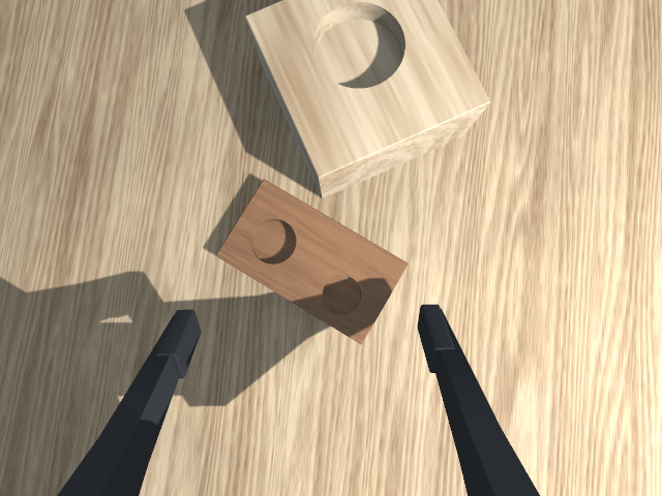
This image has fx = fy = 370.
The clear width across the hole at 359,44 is 39 millimeters.
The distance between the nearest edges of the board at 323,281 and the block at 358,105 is 7 millimeters.
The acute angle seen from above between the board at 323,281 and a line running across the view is 31 deg.
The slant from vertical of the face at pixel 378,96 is 90 deg.
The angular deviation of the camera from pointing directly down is 6 deg.
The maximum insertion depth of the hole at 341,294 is 3 millimeters.
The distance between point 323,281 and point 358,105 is 78 millimeters.
